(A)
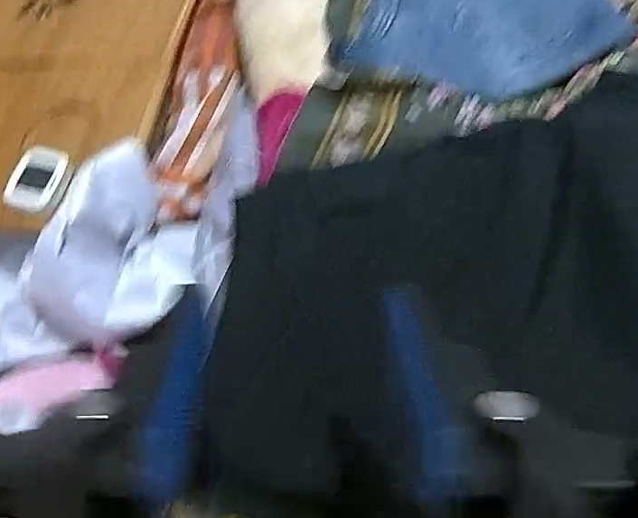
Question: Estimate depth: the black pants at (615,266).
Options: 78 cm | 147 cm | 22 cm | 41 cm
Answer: 22 cm

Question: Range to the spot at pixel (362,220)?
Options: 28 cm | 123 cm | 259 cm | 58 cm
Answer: 28 cm

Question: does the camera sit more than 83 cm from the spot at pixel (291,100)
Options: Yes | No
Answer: No

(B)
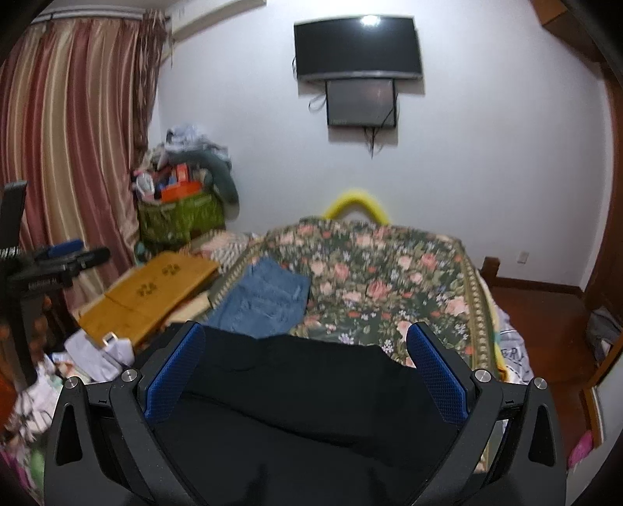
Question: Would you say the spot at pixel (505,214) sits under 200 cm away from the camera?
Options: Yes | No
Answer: Yes

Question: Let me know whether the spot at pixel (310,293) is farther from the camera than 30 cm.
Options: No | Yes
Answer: Yes

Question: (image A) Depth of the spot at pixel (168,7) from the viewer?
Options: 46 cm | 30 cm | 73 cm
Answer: 46 cm

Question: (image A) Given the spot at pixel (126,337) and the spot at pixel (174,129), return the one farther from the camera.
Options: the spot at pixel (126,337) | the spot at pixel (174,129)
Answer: the spot at pixel (174,129)

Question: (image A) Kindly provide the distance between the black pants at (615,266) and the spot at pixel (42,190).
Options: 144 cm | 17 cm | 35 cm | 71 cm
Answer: 35 cm

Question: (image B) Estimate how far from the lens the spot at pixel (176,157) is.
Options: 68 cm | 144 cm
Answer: 144 cm

